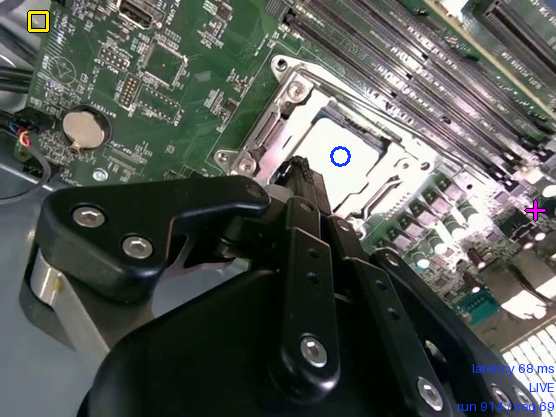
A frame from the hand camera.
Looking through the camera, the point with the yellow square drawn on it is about 0.164 m away.
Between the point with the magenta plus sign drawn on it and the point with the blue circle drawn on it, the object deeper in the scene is the point with the magenta plus sign drawn on it.
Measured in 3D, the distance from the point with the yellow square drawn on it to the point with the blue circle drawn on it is 0.162 m.
